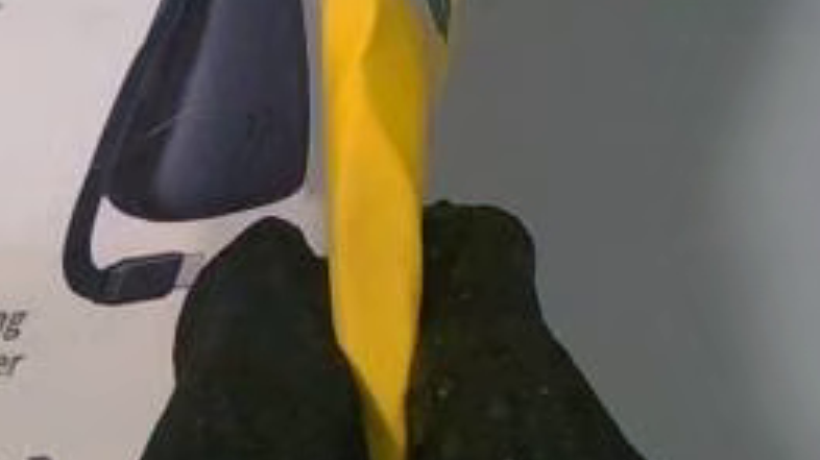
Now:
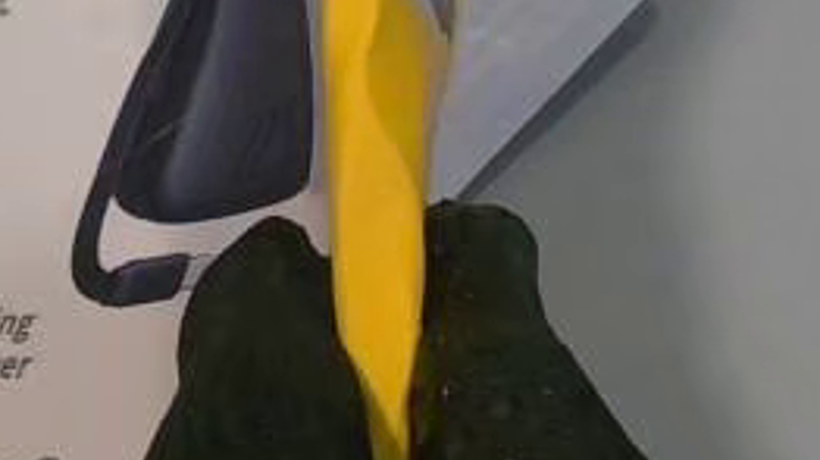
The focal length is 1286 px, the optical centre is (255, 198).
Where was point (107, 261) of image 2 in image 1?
moved
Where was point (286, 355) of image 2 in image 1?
on the gripper
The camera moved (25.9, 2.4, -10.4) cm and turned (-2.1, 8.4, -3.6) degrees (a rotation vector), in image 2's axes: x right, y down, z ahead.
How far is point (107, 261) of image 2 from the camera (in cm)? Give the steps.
Match in image 1: it moved, so can't triangulate
Depth ≈ 12.9 cm
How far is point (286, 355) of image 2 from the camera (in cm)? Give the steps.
Match in image 1: it moves with the camera, so can't triangulate
Depth ≈ 7.4 cm
